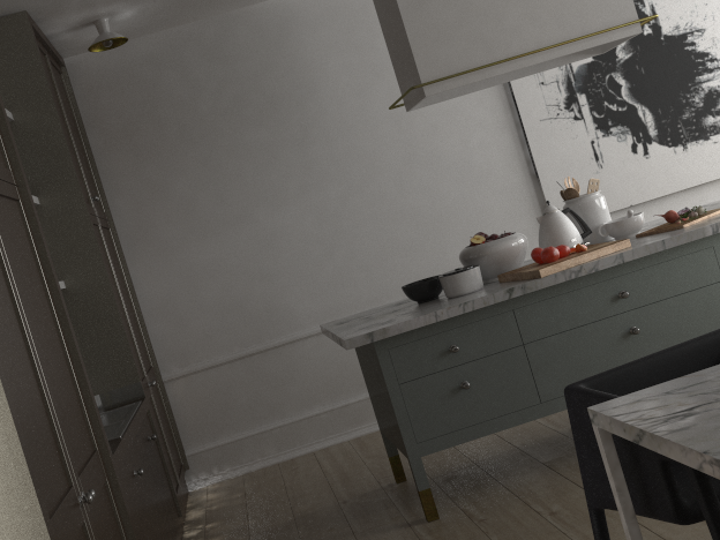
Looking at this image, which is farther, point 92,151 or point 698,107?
point 698,107

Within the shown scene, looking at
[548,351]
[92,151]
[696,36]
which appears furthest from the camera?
[696,36]

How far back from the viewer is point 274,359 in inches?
215

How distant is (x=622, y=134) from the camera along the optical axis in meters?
5.67

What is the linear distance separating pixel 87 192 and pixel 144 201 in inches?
24.2

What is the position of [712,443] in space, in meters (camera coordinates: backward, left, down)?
(-1.72, -0.58, 0.28)

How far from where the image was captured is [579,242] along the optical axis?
13.4ft

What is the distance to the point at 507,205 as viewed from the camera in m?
5.62

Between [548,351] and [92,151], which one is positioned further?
[92,151]

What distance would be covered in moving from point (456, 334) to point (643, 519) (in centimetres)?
92

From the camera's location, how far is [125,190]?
17.5 feet

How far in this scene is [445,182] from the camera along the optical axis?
558 cm

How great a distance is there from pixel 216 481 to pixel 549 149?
253cm

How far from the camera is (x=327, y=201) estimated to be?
549cm

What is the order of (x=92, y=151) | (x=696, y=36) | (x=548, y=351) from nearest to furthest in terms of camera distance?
(x=548, y=351)
(x=92, y=151)
(x=696, y=36)

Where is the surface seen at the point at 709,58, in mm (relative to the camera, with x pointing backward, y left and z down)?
(-5732, -1917, -1166)

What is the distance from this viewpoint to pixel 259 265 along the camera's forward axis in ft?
17.9

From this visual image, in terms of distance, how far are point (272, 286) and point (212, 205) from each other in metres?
0.54

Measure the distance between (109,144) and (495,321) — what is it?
8.45 ft

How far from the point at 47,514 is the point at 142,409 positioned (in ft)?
6.92

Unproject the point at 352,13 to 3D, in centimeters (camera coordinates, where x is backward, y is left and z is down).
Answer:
(-550, 4, -138)

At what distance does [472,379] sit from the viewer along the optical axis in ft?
12.1

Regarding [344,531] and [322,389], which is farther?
[322,389]
